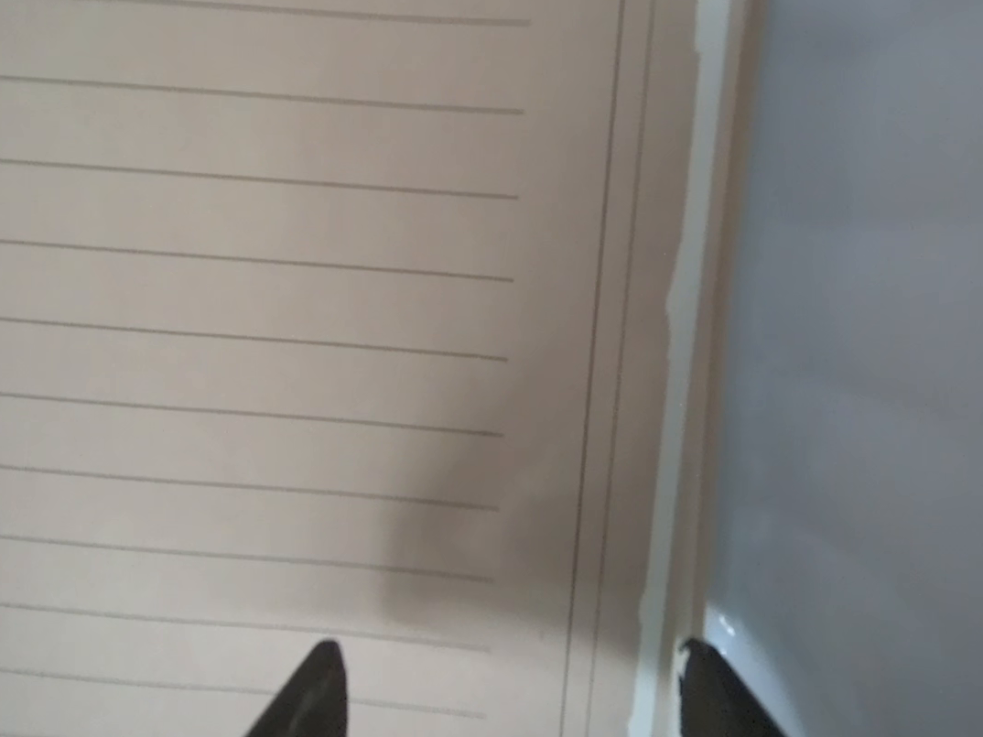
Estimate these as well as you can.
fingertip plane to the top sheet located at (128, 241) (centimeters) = 3
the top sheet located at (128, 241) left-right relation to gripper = left
